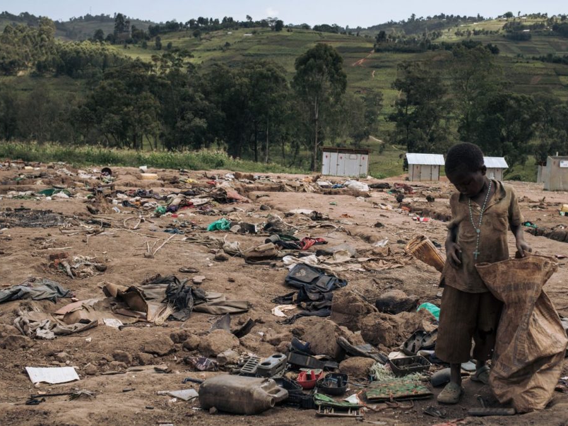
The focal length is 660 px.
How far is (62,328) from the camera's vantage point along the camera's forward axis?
5706mm

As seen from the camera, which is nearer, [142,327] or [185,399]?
[185,399]

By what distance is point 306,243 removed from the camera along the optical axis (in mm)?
9622

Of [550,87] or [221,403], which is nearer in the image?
[221,403]

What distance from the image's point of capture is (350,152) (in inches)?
1136

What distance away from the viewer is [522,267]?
3.64 metres

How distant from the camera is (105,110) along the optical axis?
37833 millimetres

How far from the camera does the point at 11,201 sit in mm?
13524

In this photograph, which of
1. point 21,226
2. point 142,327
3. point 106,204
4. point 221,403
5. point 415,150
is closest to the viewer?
point 221,403

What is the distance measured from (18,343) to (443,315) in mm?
3355

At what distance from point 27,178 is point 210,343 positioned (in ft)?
47.6

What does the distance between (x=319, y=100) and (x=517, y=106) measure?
1078 centimetres

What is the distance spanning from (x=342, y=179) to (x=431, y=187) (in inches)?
123

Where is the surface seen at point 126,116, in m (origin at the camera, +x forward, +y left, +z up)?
(37.07, 8.67, 5.33)

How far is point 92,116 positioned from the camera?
37.9 metres

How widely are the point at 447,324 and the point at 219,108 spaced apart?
3558 cm

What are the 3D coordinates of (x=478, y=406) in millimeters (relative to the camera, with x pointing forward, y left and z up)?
(3843, -1143, -1142)

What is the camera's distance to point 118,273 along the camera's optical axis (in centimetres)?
777

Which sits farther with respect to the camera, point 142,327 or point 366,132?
point 366,132

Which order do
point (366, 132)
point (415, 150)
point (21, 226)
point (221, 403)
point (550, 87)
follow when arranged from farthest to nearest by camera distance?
point (550, 87), point (366, 132), point (415, 150), point (21, 226), point (221, 403)

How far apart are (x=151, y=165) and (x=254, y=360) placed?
21896 mm

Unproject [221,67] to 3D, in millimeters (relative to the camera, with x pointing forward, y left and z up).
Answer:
(38790, 3605, 8451)

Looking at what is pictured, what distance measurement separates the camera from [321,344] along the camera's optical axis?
5140 millimetres
